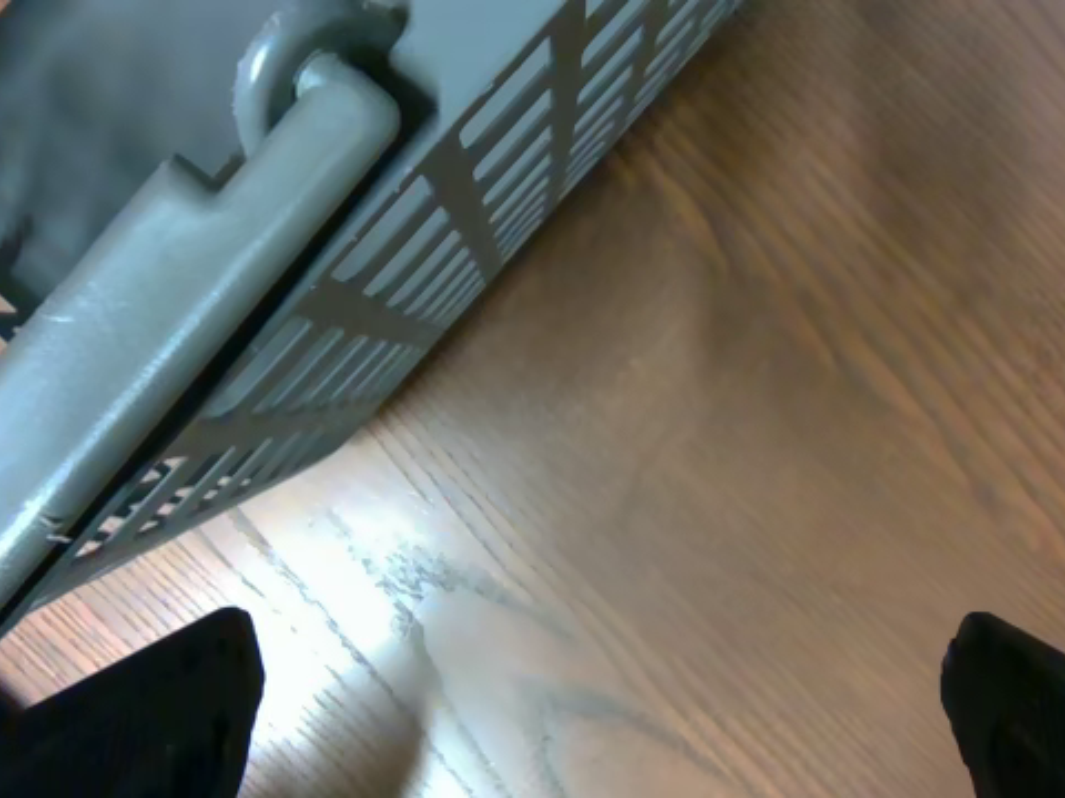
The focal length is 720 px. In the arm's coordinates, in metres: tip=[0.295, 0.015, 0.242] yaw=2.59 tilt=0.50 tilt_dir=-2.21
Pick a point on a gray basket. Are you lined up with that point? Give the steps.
Gray basket: pixel (373, 209)
Spot straight below the gripper: (567, 494)
Offset right in the picture ≈ -0.037 m
Offset up in the picture ≈ 0.068 m
Picture right, in the arm's axes = (cos(yaw), sin(yaw)) = (cos(2.59), sin(2.59)) = (-0.852, 0.524)
Picture up, in the arm's axes = (-sin(yaw), cos(yaw)) = (-0.524, -0.852)
Move = offset right × picture right + offset up × picture up = -0.037 × (-0.852, 0.524) + 0.068 × (-0.524, -0.852) = (-0.004, -0.077) m
Goal = tip + move = (0.295, 0.015) + (-0.004, -0.077) = (0.291, -0.062) m
Length of the move = √((-0.004)² + (-0.077)²) = 0.077 m
Lined up (within 0.02 m)? 0.077 ≥ 0.02, so no
